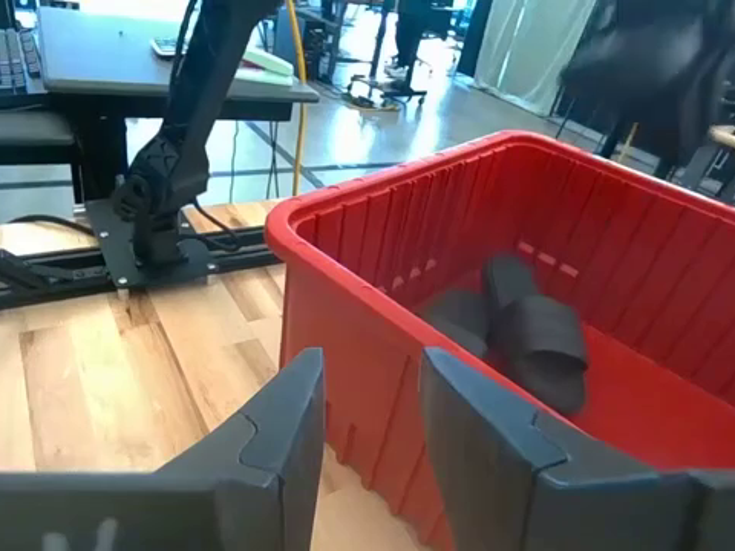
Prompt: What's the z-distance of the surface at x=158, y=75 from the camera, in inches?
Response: About 32.1 in.

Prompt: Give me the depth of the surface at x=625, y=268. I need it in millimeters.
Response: About 621 mm.

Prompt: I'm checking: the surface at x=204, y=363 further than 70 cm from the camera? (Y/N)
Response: N.

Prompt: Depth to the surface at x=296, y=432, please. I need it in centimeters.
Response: About 6.6 cm.

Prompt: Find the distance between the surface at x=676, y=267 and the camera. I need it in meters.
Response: About 0.585 m.

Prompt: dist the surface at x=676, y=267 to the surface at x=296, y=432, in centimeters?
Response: About 63.2 cm.

